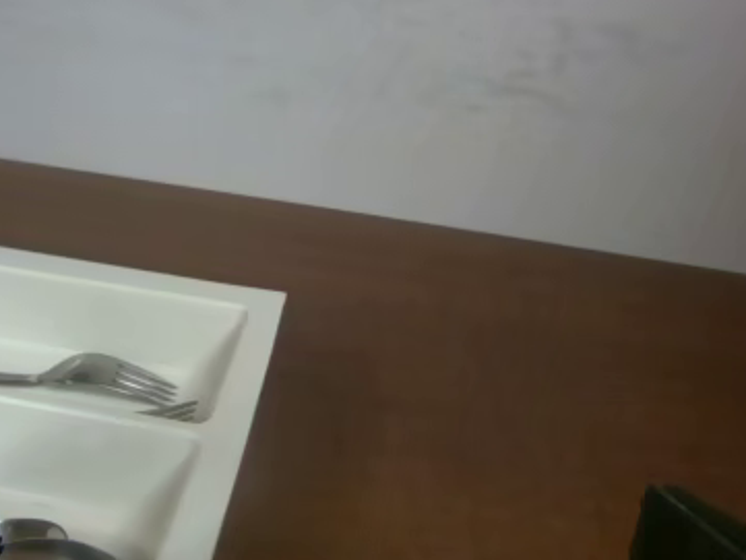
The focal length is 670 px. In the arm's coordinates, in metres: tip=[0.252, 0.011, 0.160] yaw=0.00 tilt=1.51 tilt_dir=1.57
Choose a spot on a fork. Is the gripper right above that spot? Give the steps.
Fork: pixel (91, 370)
Spot straight below the gripper: below the picture
Error right in the picture ≈ -0.101 m
Error up in the picture ≈ 0.225 m
Picture right, in the arm's axes = (cos(yaw), sin(yaw)) = (cos(0.00), sin(0.00)) = (1.000, 0.000)
Picture up, in the arm's axes = (-sin(yaw), cos(yaw)) = (0.000, 1.000)
Move = error right × picture right + error up × picture up = -0.101 × (1.000, 0.000) + 0.225 × (0.000, 1.000) = (-0.101, 0.225) m
New position = tip + move = (0.252, 0.011) + (-0.101, 0.225) = (0.151, 0.236) m
Distance to move = √((-0.101)² + 0.225²) = 0.247 m
Lined up (within 0.02 m)? 0.247 ≥ 0.02, so no
